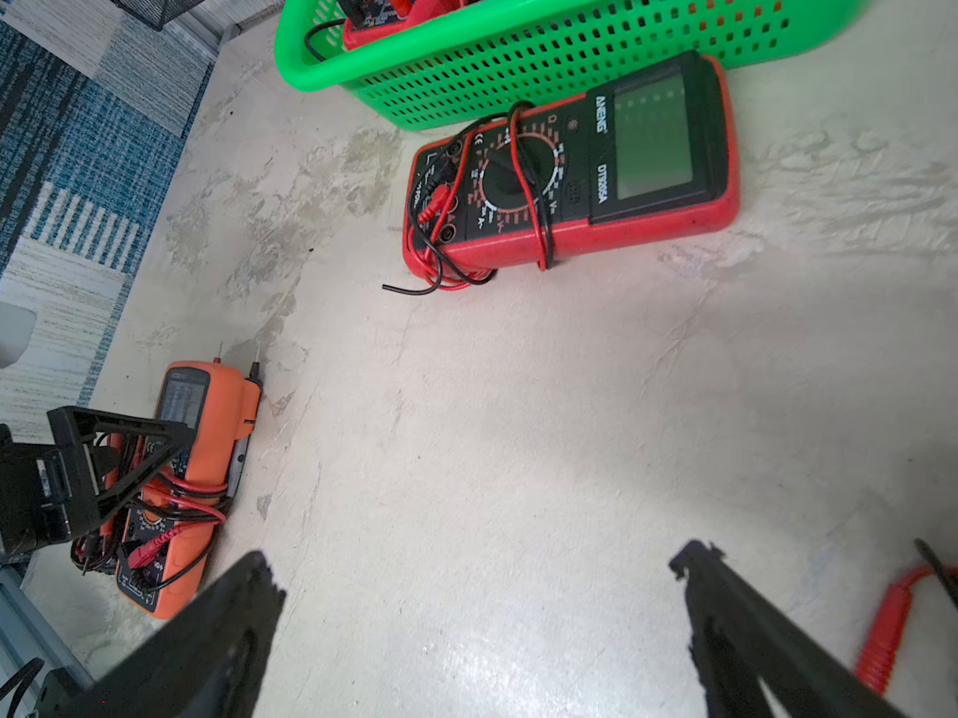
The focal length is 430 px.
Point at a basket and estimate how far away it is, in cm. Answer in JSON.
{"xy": [569, 32], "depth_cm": 21.6}
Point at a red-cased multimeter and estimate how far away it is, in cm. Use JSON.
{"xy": [632, 158], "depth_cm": 21.3}
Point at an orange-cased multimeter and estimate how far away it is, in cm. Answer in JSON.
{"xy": [209, 399], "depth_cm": 32.4}
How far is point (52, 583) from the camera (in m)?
0.452
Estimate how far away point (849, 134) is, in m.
0.201
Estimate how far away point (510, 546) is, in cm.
22.6
